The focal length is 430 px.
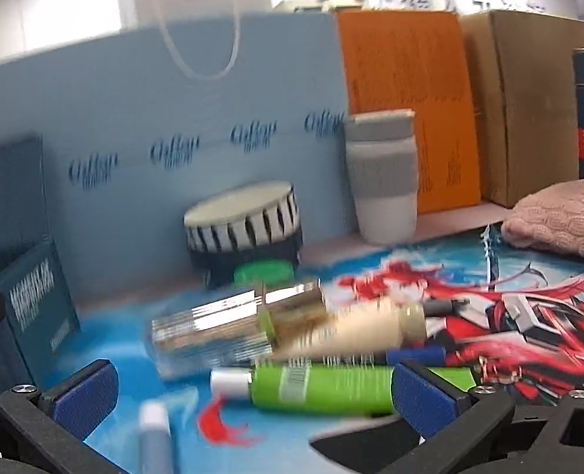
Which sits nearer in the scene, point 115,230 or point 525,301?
point 525,301

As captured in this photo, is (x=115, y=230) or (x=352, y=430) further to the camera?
(x=115, y=230)

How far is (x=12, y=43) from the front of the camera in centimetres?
314.2

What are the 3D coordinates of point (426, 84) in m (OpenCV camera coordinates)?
(0.186, -0.208, 0.555)

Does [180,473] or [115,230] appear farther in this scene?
[115,230]

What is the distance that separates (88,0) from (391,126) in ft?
13.10

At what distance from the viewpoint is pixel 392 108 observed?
0.55 meters

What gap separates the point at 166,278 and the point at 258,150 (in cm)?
17.2

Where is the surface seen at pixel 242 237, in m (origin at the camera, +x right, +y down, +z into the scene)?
(-0.042, 0.001, 0.372)

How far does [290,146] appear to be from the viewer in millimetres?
485

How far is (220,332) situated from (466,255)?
0.913 feet

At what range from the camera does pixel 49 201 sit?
1.294 ft

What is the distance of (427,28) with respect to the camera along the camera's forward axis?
537mm

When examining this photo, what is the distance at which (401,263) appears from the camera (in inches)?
17.00

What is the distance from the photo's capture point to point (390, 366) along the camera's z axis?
0.827 ft

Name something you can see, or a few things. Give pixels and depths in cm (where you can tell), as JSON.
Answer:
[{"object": "open ribbed blue storage box", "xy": [36, 312], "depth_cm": 29.1}, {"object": "blue board", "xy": [128, 128], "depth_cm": 41.2}, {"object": "orange box", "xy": [409, 105]}, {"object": "green-lidded jar", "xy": [263, 273]}, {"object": "small blue-grey stick", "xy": [155, 442], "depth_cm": 20.1}, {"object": "green tube", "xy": [316, 389], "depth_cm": 23.2}]

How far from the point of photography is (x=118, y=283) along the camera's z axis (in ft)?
1.45

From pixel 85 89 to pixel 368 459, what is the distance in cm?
40.3
